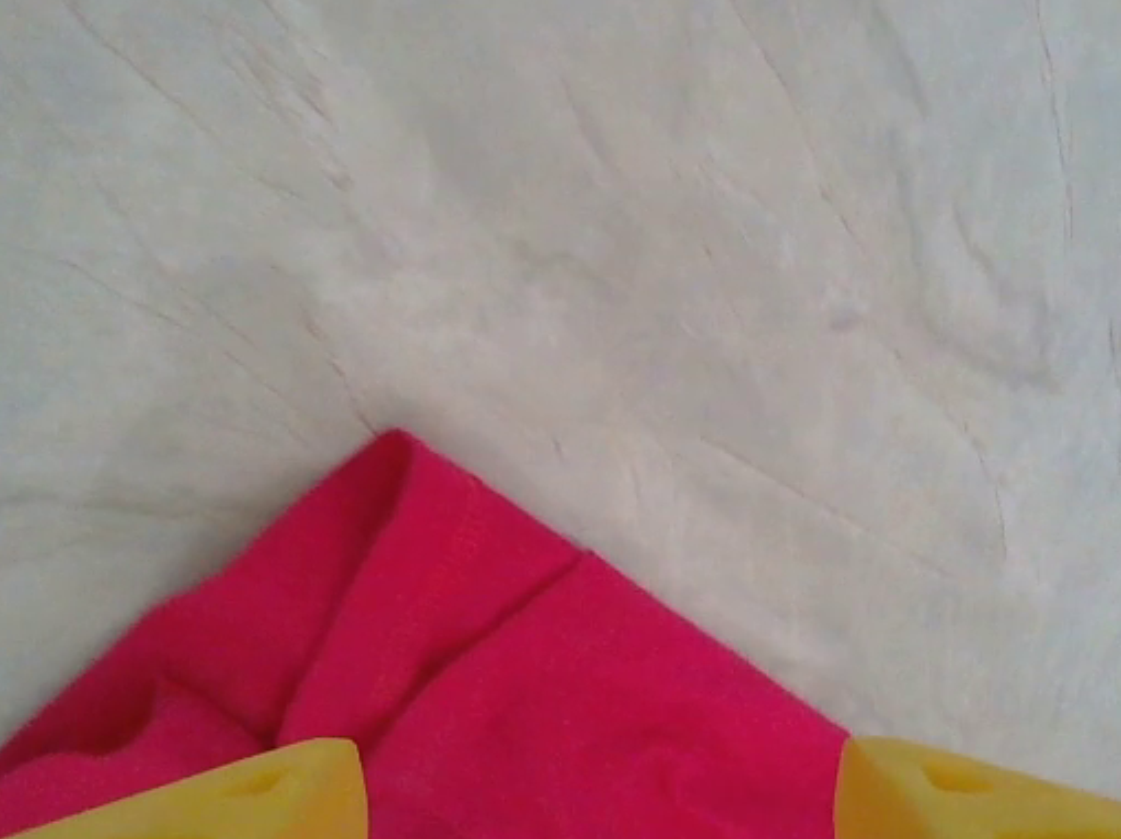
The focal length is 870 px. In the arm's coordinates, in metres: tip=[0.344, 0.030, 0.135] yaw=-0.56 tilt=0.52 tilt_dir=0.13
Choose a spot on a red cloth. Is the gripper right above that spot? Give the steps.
Red cloth: pixel (597, 793)
Spot straight below the gripper: (400, 558)
Gap right in the picture ≈ 0.048 m
Gap up in the picture ≈ -0.067 m
Picture right, in the arm's axes = (cos(yaw), sin(yaw)) = (cos(-0.56), sin(-0.56)) = (0.847, -0.531)
Picture up, in the arm's axes = (-sin(yaw), cos(yaw)) = (0.531, 0.847)
Move = gap right · picture right + gap up · picture up = 0.048 · (0.847, -0.531) + (-0.067) · (0.531, 0.847) = (0.005, -0.082) m
Goal = tip + move = (0.344, 0.030) + (0.005, -0.082) = (0.349, -0.052) m
Distance to move = √(0.005² + (-0.082)²) = 0.082 m
Lined up (within 0.02 m)? 0.082 ≥ 0.02, so no
